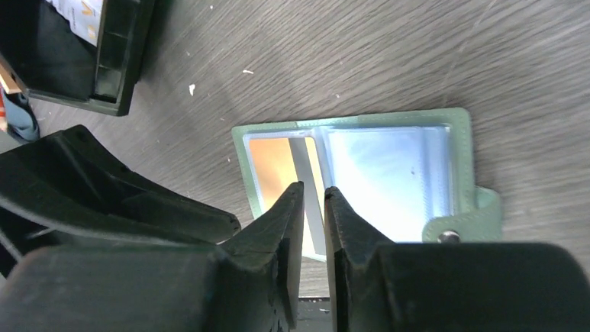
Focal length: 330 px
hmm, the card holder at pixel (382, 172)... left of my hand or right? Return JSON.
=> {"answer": "right"}
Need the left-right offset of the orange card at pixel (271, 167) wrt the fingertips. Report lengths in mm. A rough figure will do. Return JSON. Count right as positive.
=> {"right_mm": -31}
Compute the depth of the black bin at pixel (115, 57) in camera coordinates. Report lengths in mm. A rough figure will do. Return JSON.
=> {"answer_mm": 239}
